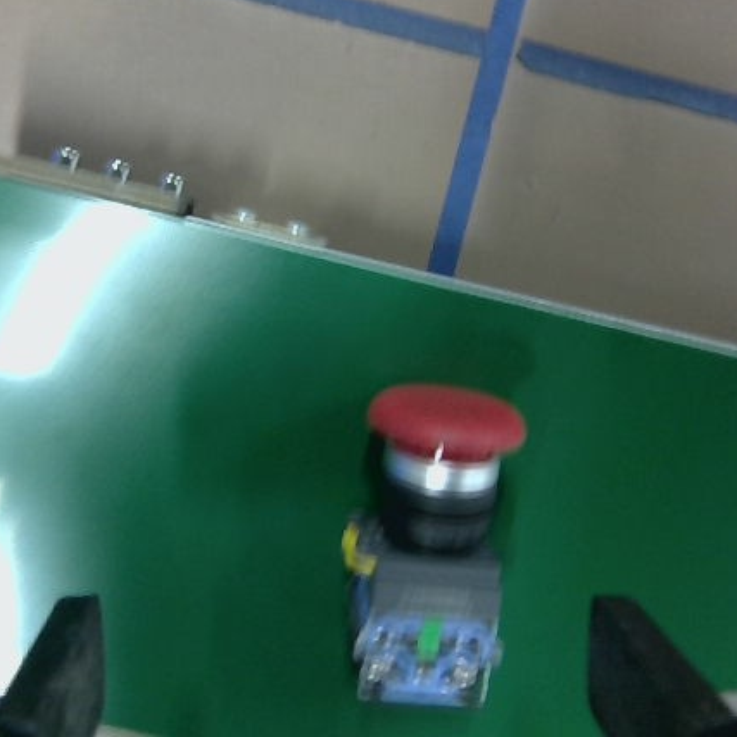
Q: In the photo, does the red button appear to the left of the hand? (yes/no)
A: No
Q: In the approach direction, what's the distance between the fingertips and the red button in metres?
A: Roughly 0.057 m
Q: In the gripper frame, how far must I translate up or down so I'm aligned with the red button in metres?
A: 0.027 m up
